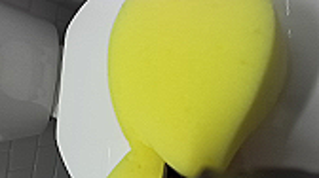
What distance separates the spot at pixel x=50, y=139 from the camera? 65.0 cm
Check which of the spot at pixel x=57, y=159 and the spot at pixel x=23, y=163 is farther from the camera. The spot at pixel x=57, y=159
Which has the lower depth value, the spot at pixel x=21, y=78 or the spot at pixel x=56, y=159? The spot at pixel x=21, y=78
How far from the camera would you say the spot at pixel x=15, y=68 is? 36.5 cm
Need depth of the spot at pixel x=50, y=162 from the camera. 67.4 cm
